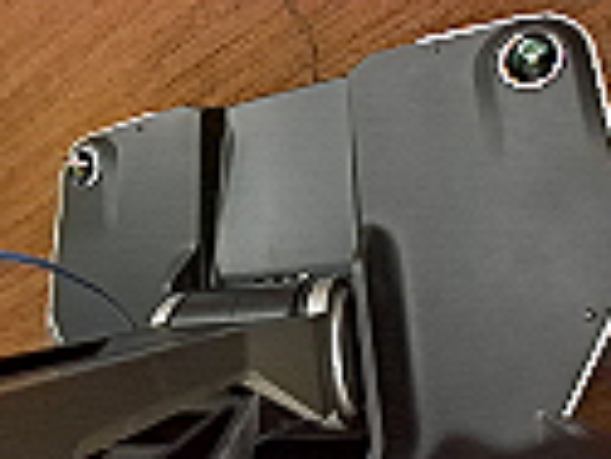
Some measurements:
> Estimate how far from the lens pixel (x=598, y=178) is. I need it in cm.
approx. 37 cm
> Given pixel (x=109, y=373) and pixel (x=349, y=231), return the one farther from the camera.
pixel (x=349, y=231)
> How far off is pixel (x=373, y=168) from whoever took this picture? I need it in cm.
approx. 44 cm
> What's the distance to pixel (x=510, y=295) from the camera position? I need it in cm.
approx. 37 cm
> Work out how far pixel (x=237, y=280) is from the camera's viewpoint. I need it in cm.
approx. 51 cm
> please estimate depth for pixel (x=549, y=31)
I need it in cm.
approx. 40 cm
